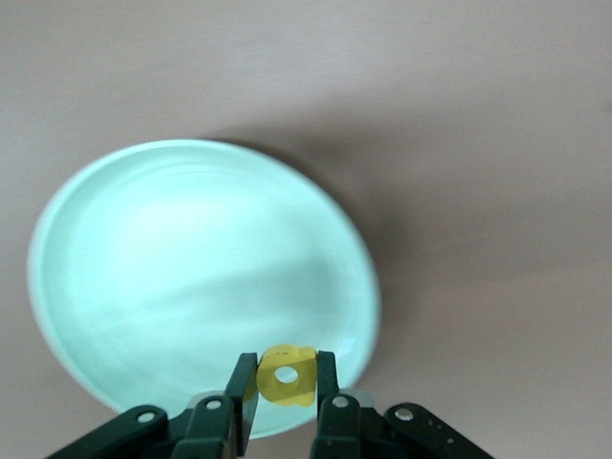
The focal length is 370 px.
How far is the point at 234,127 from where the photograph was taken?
0.664 feet

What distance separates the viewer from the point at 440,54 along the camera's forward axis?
0.613 feet

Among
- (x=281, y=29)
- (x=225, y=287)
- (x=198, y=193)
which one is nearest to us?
(x=281, y=29)

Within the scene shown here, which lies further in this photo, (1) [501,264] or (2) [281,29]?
(1) [501,264]

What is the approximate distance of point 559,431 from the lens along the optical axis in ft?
0.88

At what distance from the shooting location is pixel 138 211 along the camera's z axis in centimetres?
21.4

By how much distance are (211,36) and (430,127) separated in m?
0.12

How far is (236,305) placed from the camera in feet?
0.76

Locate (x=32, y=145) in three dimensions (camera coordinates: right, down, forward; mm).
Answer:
(-157, -50, 209)

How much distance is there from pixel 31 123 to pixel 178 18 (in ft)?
0.34

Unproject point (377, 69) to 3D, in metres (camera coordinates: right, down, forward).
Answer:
(0.035, -0.085, 0.190)

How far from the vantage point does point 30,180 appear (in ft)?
0.71

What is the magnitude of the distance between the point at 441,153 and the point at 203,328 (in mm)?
180

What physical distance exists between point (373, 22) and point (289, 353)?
162 millimetres

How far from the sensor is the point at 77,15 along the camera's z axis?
186 millimetres

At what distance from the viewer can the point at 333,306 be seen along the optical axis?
0.735ft

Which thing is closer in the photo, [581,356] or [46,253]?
[46,253]

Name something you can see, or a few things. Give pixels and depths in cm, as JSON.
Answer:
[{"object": "green plate", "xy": [144, 249], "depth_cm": 22.2}]
